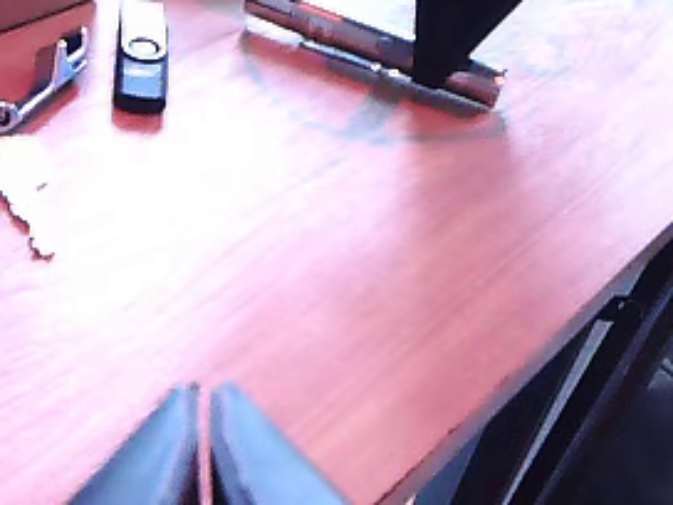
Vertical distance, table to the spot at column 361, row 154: 0.000 metres
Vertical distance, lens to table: 0.229 metres
